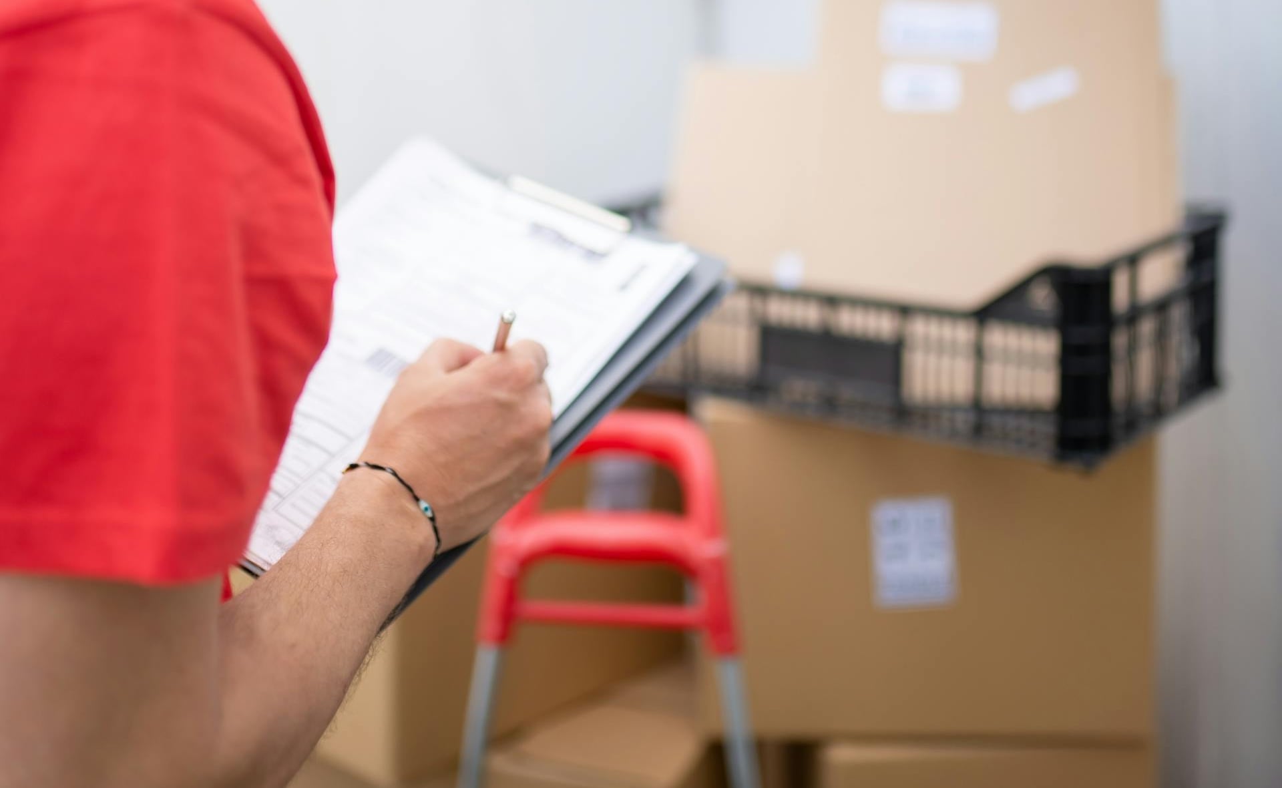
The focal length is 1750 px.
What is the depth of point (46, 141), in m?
0.75
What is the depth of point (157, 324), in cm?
75.0
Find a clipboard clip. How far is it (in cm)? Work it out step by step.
Position in the image: (576, 209)
Edge pixels: (508, 185), (618, 241)
Span in pixels = sqrt((618 - 508)**2 + (241 - 185)**2) = 123 px
Physical span ~ 8.0 cm
Distance = focal length * physical span / span in pixels = 1750 * 8.0 / 123 = 113.8 cm
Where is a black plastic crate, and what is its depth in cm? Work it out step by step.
Position in the image: (987, 354)
Edge pixels: (649, 384), (1213, 338)
Span in pixels = sqrt((1213 - 649)**2 + (384 - 338)**2) = 566 px
Physical span ~ 51.1 cm
Distance = focal length * physical span / span in pixels = 1750 * 51.1 / 566 = 158.0 cm
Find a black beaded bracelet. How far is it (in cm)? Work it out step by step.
Position in the image: (413, 495)
Edge pixels: (370, 463), (440, 553)
Span in pixels = sqrt((440 - 370)**2 + (553 - 463)**2) = 114 px
Physical span ~ 6.1 cm
Distance = focal length * physical span / span in pixels = 1750 * 6.1 / 114 = 93.6 cm
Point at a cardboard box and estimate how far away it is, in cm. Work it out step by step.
Position in the image: (933, 584)
Edge pixels: (730, 538), (1153, 630)
Span in pixels = sqrt((1153 - 730)**2 + (630 - 538)**2) = 433 px
Physical span ~ 40.8 cm
Distance = focal length * physical span / span in pixels = 1750 * 40.8 / 433 = 164.9 cm
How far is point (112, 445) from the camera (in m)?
0.75
